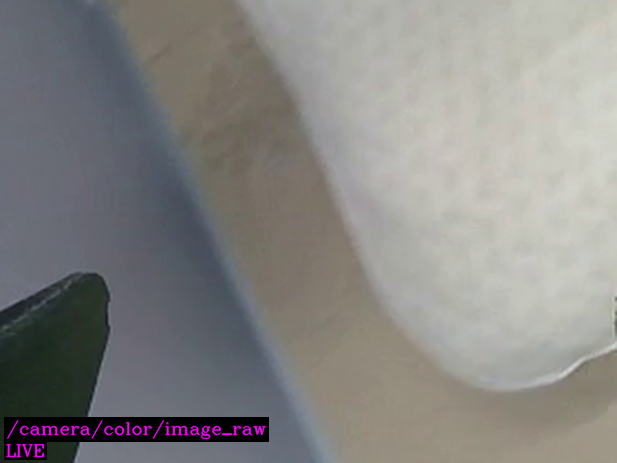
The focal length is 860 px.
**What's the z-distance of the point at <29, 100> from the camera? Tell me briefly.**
56.4 centimetres.

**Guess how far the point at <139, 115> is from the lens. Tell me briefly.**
Looks like 59.4 centimetres.

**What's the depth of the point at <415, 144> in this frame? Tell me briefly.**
Its depth is about 37.5 centimetres.

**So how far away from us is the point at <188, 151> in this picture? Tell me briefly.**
Its depth is about 56.9 centimetres.

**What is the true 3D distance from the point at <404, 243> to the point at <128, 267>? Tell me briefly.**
My estimate is 21.2 centimetres.

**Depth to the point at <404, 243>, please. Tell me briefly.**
Somewhere near 38.5 centimetres.

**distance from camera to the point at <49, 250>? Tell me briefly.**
Estimated at 50.1 centimetres.

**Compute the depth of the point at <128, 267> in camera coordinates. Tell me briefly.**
That's 53.4 centimetres.

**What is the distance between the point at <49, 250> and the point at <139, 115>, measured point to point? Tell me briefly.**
Just about 13.2 centimetres.

